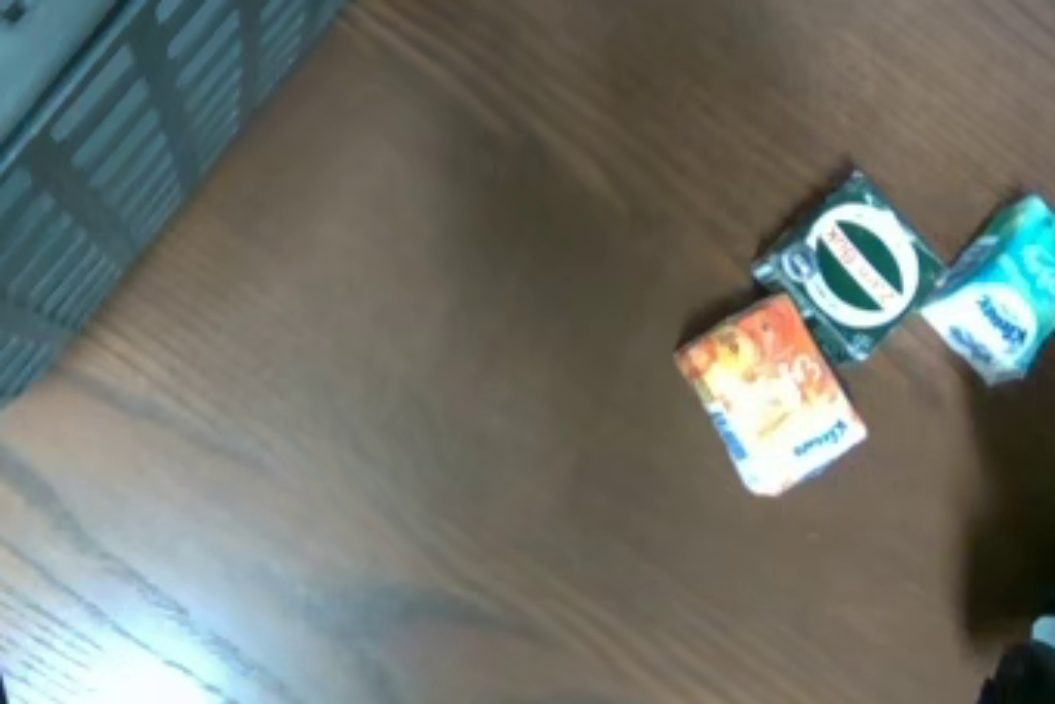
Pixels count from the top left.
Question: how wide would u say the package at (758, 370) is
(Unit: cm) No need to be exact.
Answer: I'd say 5 cm.

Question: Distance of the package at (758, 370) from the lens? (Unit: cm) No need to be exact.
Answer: The depth is 43 cm.

